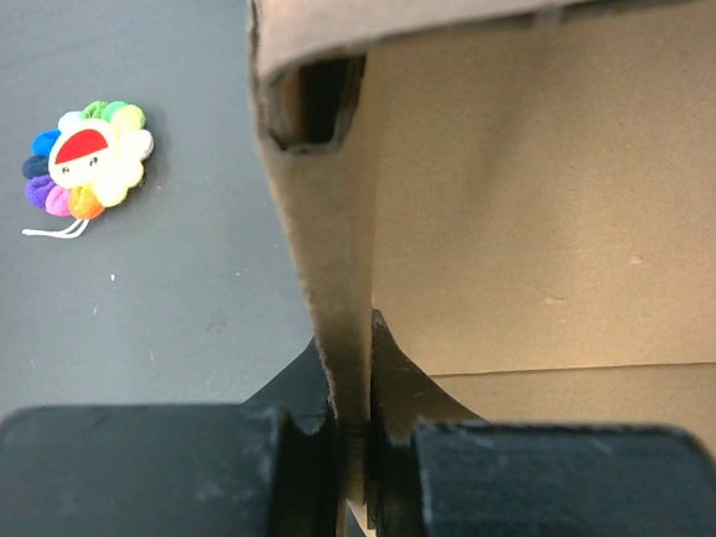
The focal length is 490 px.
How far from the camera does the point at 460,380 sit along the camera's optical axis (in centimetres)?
20.5

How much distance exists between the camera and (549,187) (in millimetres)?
140

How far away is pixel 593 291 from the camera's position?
171 millimetres

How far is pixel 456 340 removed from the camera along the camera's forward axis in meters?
0.19

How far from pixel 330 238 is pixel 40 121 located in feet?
0.96

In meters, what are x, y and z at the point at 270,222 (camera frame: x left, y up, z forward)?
(0.043, 0.023, 0.238)

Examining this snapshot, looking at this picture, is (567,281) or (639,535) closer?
(639,535)

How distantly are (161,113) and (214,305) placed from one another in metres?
0.11

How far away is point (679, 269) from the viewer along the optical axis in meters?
0.16

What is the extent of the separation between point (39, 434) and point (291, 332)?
7.64 inches

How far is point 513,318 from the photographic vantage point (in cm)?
18.0

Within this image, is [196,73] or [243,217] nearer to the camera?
[243,217]

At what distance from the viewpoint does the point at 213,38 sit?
0.27 meters

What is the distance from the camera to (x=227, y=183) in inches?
9.70

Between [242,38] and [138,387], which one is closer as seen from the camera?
[138,387]

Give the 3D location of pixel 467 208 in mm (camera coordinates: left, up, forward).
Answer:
(-33, 18, 145)

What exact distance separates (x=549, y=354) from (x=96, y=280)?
219 millimetres

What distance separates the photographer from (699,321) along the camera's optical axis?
0.593ft

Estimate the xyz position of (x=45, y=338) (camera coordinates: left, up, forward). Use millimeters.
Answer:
(160, -36, 244)

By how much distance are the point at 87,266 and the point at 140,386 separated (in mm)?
70

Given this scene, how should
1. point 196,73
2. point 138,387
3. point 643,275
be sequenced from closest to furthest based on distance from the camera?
point 643,275
point 138,387
point 196,73

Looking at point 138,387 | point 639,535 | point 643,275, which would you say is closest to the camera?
point 639,535

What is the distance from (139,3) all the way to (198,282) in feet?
0.58
